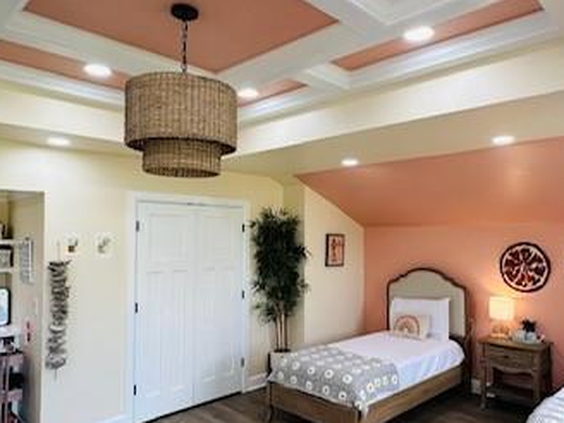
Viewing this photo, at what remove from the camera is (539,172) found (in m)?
3.58

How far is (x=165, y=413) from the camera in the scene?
4443mm

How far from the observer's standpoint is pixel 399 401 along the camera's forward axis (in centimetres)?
393

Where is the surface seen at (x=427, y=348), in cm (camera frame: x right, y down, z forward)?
(139, 130, 451)

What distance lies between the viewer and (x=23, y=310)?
4.13 meters

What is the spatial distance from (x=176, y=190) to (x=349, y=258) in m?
2.27

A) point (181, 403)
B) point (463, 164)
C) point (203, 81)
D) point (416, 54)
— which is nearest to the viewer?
point (203, 81)

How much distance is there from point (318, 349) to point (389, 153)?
1900 millimetres

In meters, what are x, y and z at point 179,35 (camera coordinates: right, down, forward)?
(-0.51, -0.89, 2.51)

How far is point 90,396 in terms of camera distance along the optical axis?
398 centimetres

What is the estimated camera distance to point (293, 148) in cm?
380

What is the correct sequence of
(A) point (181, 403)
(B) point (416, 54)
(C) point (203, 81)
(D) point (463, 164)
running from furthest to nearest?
(A) point (181, 403)
(D) point (463, 164)
(B) point (416, 54)
(C) point (203, 81)

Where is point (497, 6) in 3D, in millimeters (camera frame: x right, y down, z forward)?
(956, -905, 2096)

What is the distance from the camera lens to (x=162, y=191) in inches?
176

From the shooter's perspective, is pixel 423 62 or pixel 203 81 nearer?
pixel 203 81

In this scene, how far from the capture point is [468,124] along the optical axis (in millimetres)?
2904

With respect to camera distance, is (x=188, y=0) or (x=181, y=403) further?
(x=181, y=403)

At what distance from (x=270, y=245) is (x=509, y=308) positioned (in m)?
2.43

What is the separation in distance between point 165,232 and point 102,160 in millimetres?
837

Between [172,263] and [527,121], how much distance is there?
3.17 m

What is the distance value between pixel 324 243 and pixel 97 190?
8.00ft

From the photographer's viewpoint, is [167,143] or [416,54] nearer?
[167,143]

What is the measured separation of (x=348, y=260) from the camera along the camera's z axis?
5.71m
